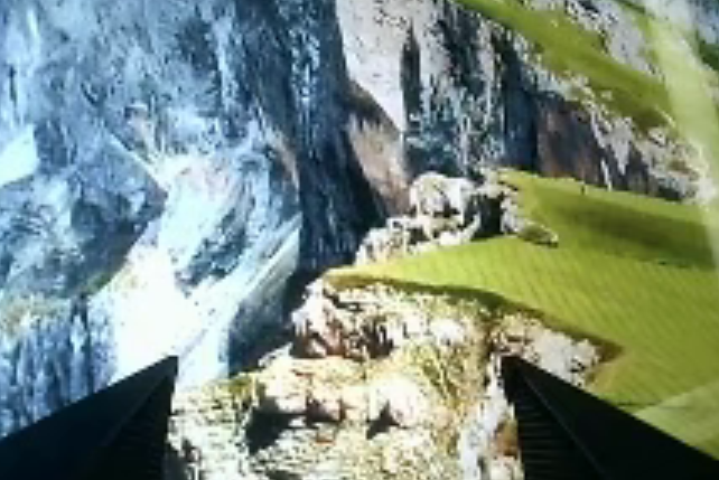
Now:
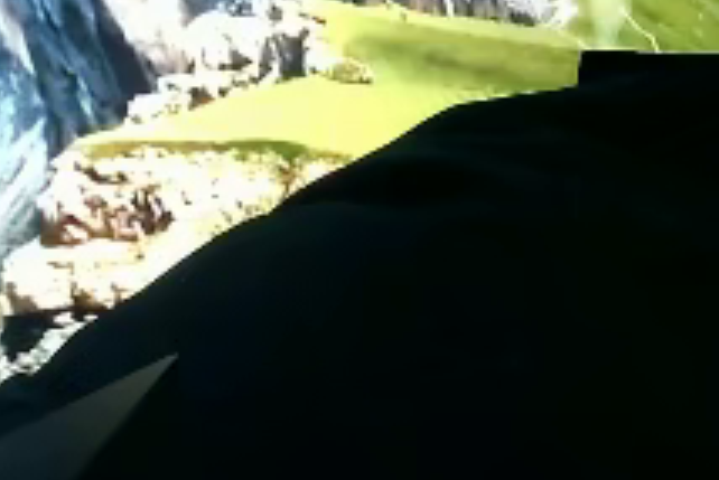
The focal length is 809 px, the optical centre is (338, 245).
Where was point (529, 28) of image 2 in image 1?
[675, 200]
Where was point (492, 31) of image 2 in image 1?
[643, 199]
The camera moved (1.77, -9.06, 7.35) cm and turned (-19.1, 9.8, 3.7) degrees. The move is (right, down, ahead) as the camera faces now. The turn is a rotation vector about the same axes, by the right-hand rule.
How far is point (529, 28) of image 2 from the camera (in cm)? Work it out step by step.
Same point in image 1: (675, 200)
Lens distortion: small
Corrected for the turn = (675, 200) rotated by (19.1, -9.8, -3.7) degrees = (529, -95)
Disparity in y = -95 - 28 = -123 px
Pixels from centre = -95 - 245 = -340 px
Depth = (focal length * move down - pixels from centre * move ahead) / disparity = (809 * (-9.06) - (-340) * 7.35) / (-123) = (-7329.54 - (-2499)) / (-123) = -4830.54 / (-123) = 39.3 cm
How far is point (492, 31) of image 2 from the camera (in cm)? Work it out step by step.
Same point in image 1: (643, 199)
Lens distortion: small
Corrected for the turn = (643, 199) rotated by (19.1, -9.8, -3.7) degrees = (497, -95)
Disparity in y = -95 - 31 = -126 px
Pixels from centre = -95 - 245 = -340 px
Depth = (focal length * move down - pixels from centre * move ahead) / disparity = (809 * (-9.06) - (-340) * 7.35) / (-126) = (-7329.54 - (-2499)) / (-126) = -4830.54 / (-126) = 38.3 cm
